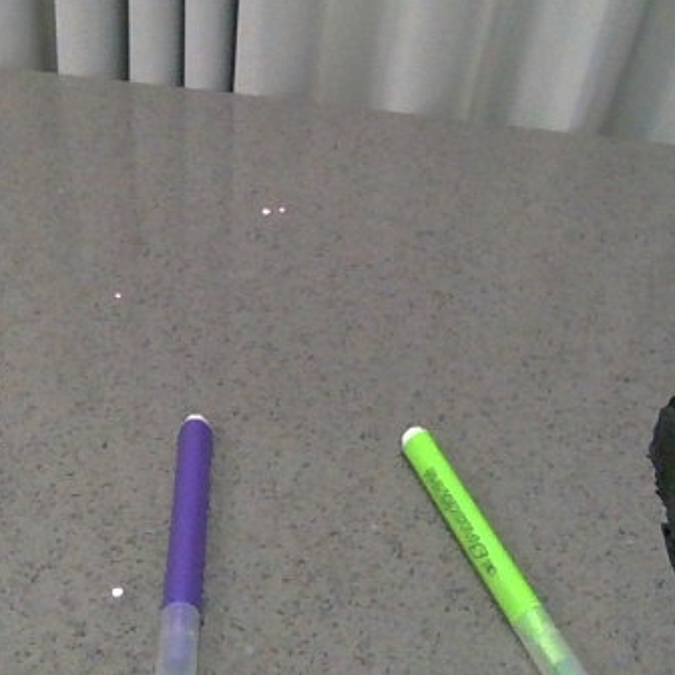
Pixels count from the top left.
[request] Robot: what's my move to the green marker in my own frame, on all axes? A rough figure will do.
[reply] 11 cm right, 22 cm down and 10 cm forward
